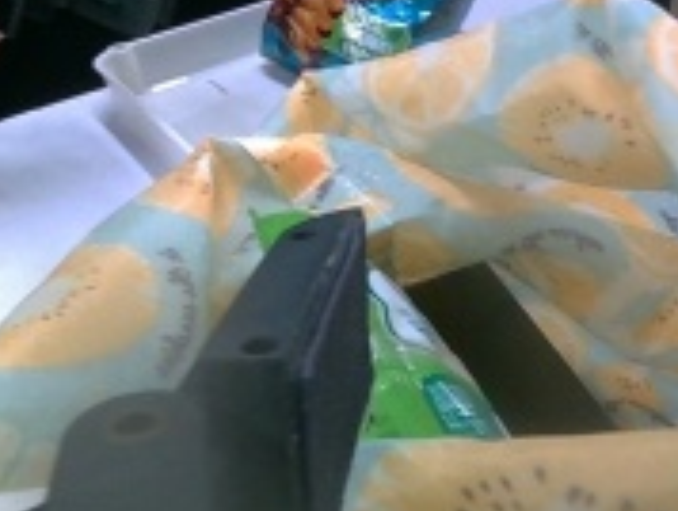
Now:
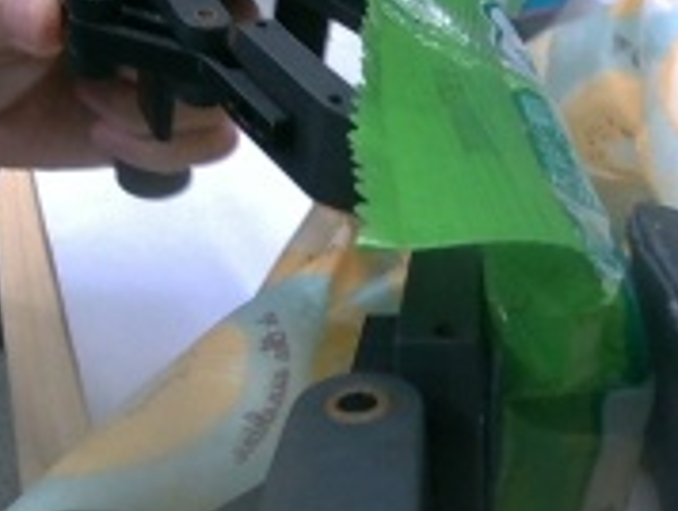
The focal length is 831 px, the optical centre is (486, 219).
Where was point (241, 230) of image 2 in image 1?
hidden
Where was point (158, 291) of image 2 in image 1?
hidden
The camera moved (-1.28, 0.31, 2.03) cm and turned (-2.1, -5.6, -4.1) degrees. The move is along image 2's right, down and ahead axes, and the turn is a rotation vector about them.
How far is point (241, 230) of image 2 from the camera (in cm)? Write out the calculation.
In image 1: hidden, so can't triangulate
Estimated depth ~ 40.7 cm
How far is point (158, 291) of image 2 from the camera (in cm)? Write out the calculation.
In image 1: hidden, so can't triangulate
Estimated depth ~ 37.5 cm
